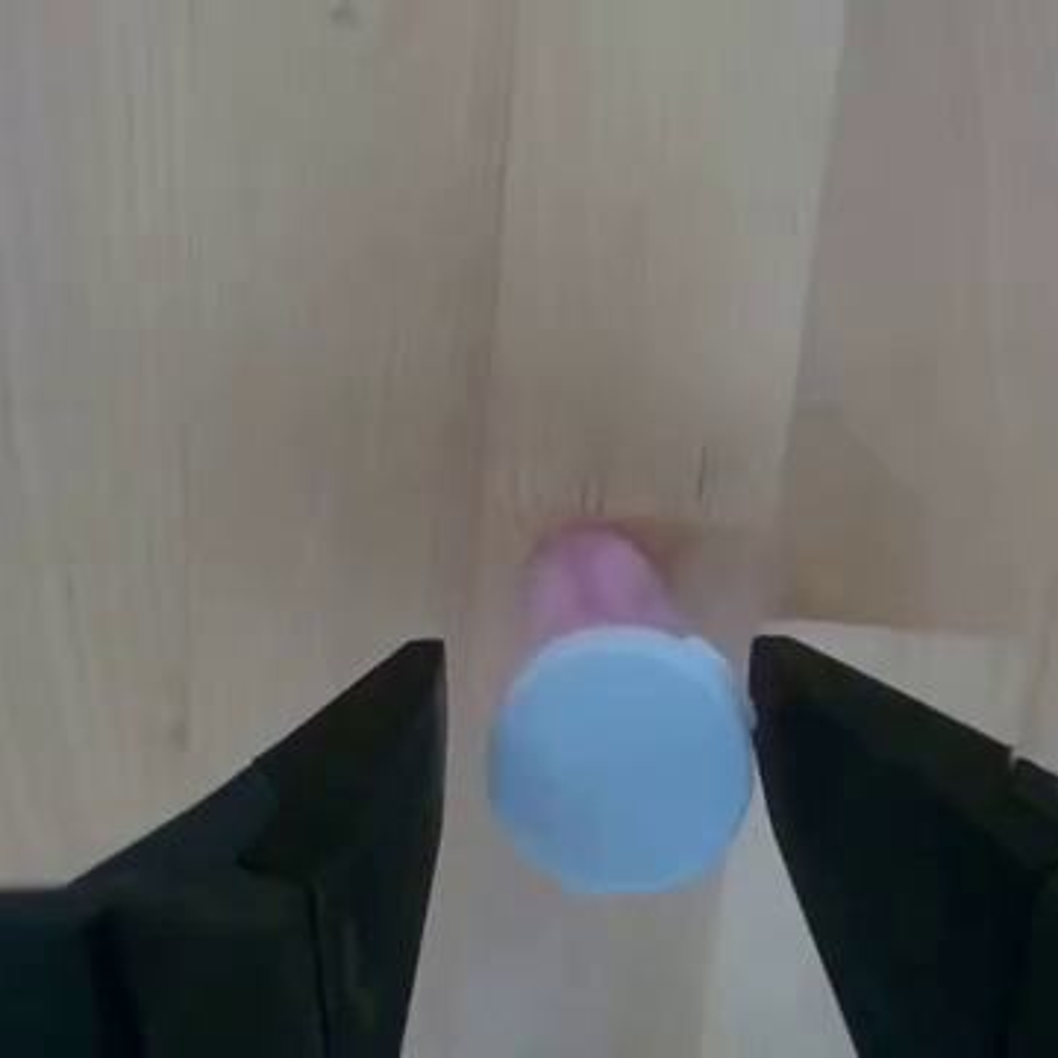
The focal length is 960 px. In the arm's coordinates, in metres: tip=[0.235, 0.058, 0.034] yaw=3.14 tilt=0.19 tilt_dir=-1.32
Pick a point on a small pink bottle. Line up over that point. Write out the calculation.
Small pink bottle: pixel (603, 747)
Where the gripper would land: (601, 687)
Gap right in the picture ~ 0.000 m
Gap up in the picture ~ -0.001 m
Picture right, in the arm's axes = (cos(yaw), sin(yaw)) = (cos(3.14), sin(3.14)) = (-1.000, 0.002)
Picture up, in the arm's axes = (-sin(yaw), cos(yaw)) = (-0.002, -1.000)
Move = gap right * picture right + gap up * picture up = 0.000 * (-1.000, 0.002) + (-0.001) * (-0.002, -1.000) = (0.000, 0.001) m
Goal = tip + move = (0.235, 0.058) + (0.000, 0.001) = (0.235, 0.059) m
Length of the move = sqrt(0.000**2 + 0.001**2) = 0.001 m
Already lined up (within 0.02 m)? 0.001 < 0.02, so yes
